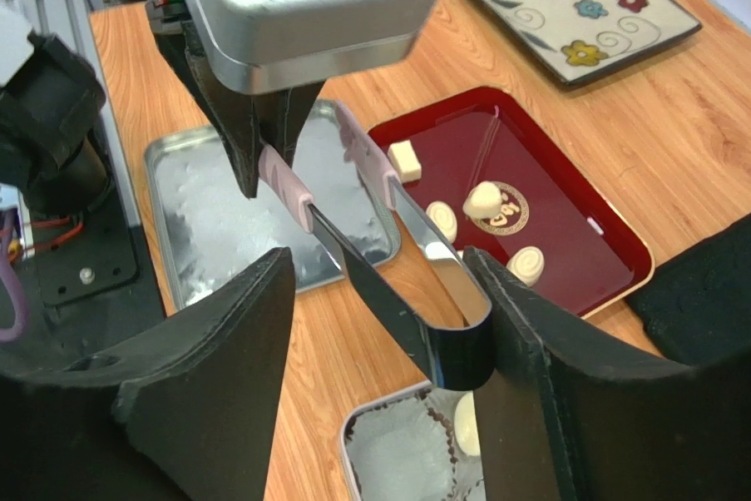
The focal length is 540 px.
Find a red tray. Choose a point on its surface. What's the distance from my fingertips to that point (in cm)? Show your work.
Where the fingertips would meet: at (372, 261), depth ≈ 14.9 cm
Red tray: at (471, 133), depth ≈ 51.9 cm
Forward = object depth - fingertip depth = 51.9 - 14.9 = 37.0 cm
Right of the fingertips ≈ 9.5 cm
Down from the fingertips ≈ -8.1 cm
Total distance = √(forward² + right² + down²) = √(37.0² + 9.5² + (-8.1)²) = 39.0 cm
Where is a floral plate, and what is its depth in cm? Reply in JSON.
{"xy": [594, 19], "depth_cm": 61.5}
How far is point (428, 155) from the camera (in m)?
0.502
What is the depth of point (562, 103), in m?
0.554
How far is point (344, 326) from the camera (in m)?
0.409
